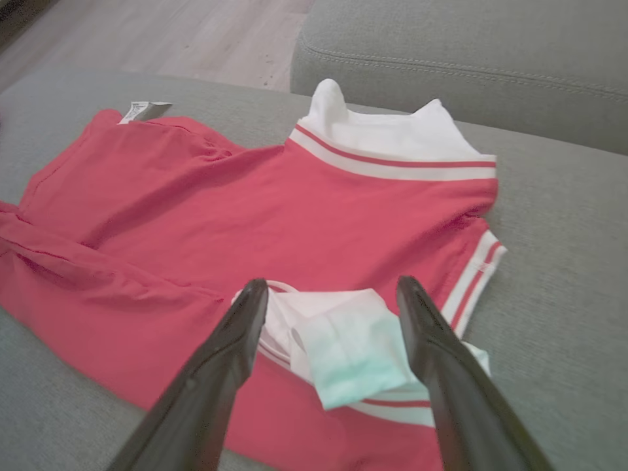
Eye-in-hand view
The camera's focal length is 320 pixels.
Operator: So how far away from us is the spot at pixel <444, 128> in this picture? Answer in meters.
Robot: Relative to the camera, the spot at pixel <444, 128> sits at a depth of 0.245 m.
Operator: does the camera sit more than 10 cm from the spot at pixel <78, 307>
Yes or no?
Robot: Yes.
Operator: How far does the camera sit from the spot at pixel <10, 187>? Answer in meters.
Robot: The spot at pixel <10, 187> has a depth from the camera of 0.364 m.
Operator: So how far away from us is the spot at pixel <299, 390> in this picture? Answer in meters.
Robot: The estimated depth of the spot at pixel <299, 390> from the camera is 0.183 m.
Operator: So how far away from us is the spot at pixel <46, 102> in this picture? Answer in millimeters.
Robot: The range from the camera to the spot at pixel <46, 102> is 461 mm.
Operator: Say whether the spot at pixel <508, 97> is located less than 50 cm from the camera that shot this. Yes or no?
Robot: Yes.
